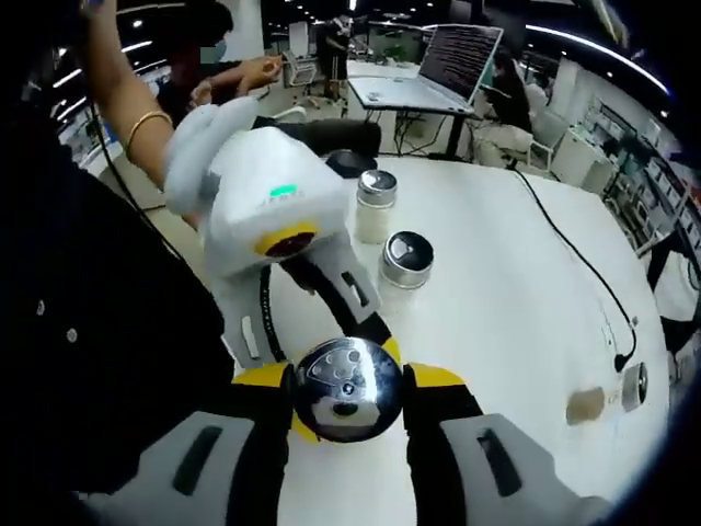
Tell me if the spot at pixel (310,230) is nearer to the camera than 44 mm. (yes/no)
no
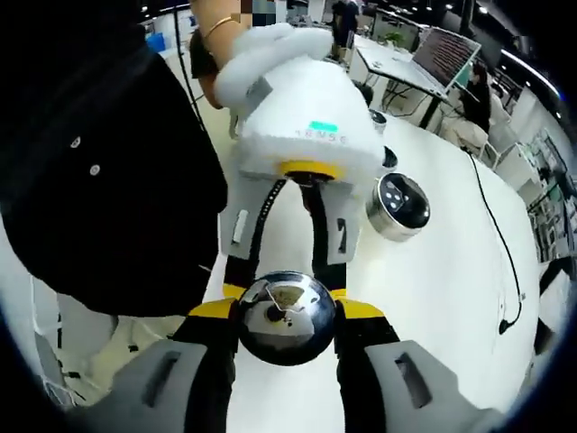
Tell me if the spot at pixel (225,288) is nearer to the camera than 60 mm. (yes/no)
no
